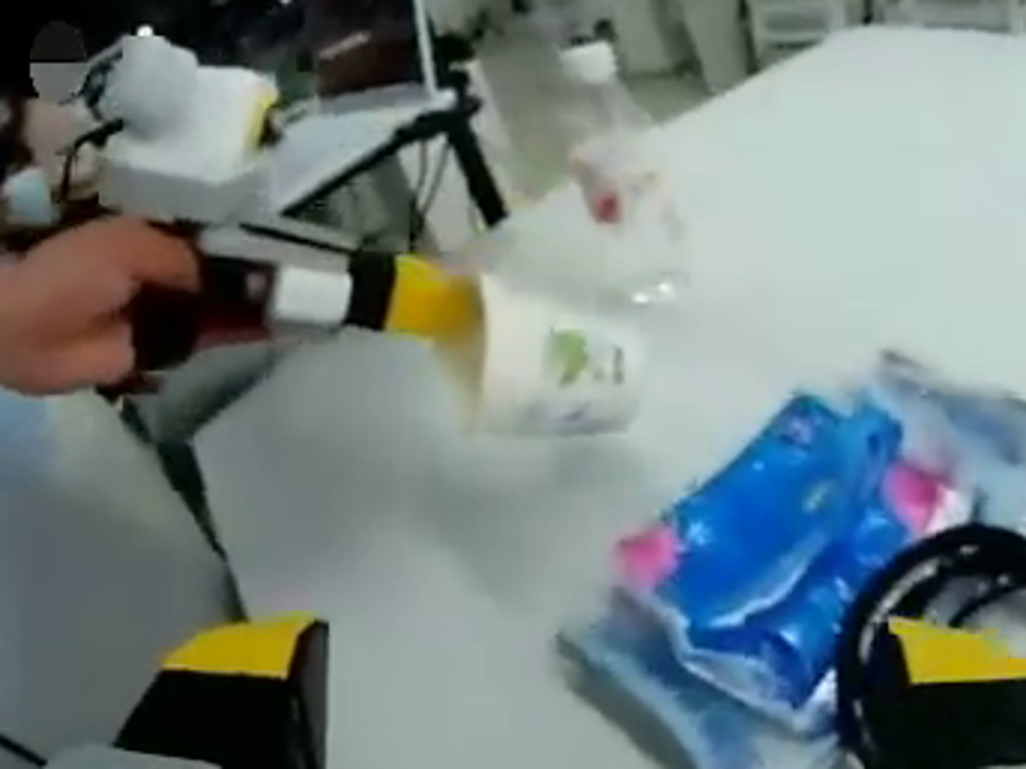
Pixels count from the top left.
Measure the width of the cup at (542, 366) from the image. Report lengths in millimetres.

It's about 55mm across.

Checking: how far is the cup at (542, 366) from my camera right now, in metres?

0.251m from the camera.

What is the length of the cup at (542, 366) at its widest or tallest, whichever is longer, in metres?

That's around 0.084m.

